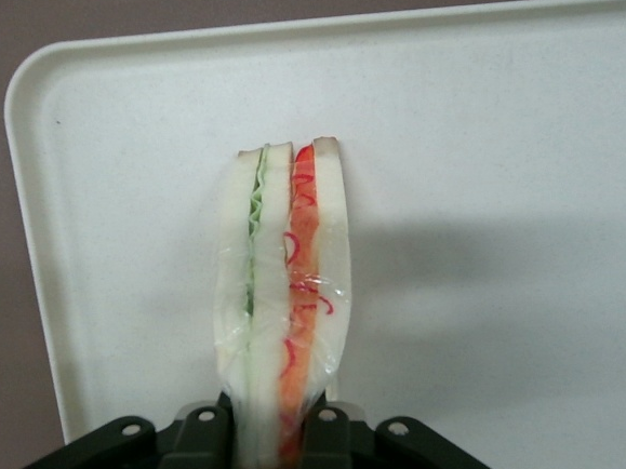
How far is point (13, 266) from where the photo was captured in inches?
8.48

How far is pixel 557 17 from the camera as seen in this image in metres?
0.188

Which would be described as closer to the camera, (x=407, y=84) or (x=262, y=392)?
(x=262, y=392)

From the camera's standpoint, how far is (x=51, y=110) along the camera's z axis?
202 millimetres

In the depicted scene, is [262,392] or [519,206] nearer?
[262,392]

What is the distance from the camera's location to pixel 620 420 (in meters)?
0.211

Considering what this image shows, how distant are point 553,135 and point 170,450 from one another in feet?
0.659

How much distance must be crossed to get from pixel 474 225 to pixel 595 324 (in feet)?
0.261

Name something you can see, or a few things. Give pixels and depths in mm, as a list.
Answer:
- sandwich [283, 297]: 140 mm
- tray [504, 200]: 200 mm

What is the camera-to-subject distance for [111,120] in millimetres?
202

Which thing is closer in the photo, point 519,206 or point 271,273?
point 271,273

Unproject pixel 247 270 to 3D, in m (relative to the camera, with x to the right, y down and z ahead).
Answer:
(-0.023, 0.013, 0.148)

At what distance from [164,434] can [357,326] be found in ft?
0.377

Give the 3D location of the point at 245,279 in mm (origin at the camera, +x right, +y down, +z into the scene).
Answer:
(-23, 16, 146)

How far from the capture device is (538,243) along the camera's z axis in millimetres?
202

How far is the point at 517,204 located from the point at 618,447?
0.457 feet

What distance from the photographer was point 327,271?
0.480 feet

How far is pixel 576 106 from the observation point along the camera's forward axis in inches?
7.62
